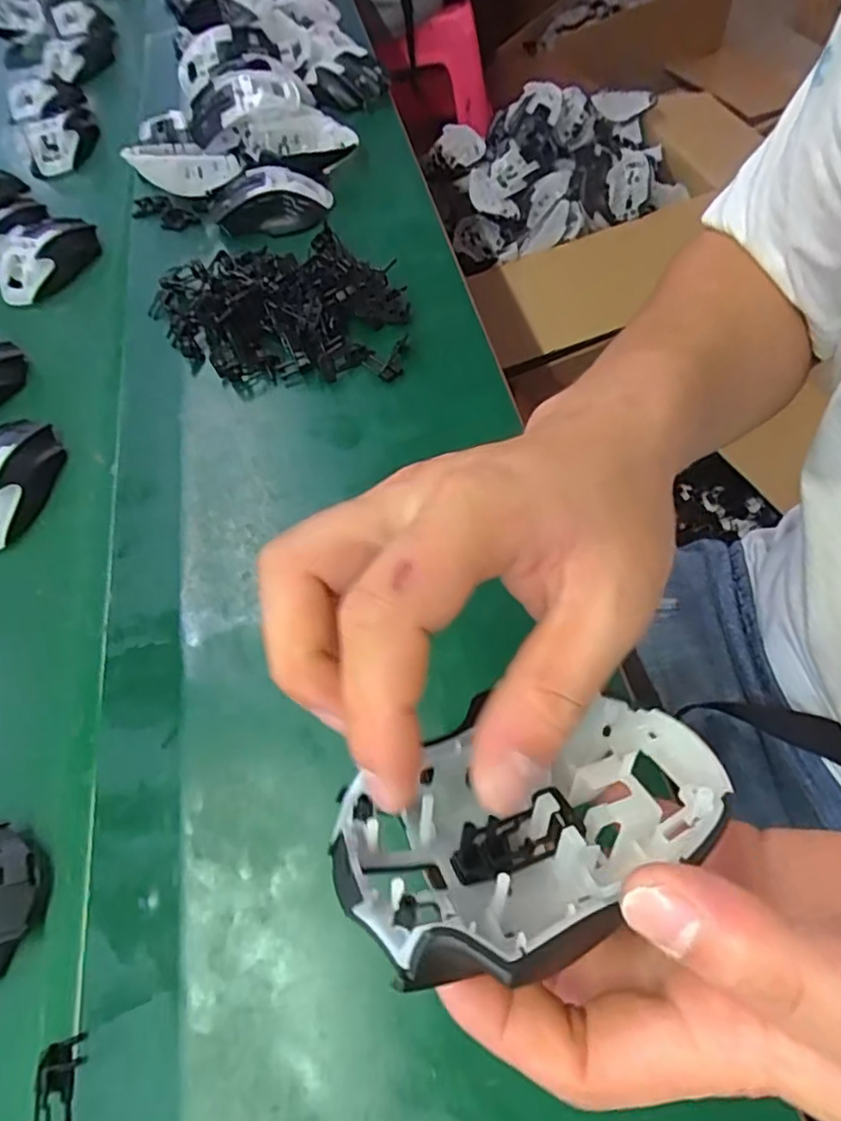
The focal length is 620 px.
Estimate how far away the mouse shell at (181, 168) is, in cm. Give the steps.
Opposite edges: (130, 166), (242, 166)
Real size ≈ 11.0 cm
Size in pixels = 242 − 130 = 112 px
Depth = focal length × real size ÷ size in pixels = 620 × 11.0 ÷ 112 = 60.9 cm
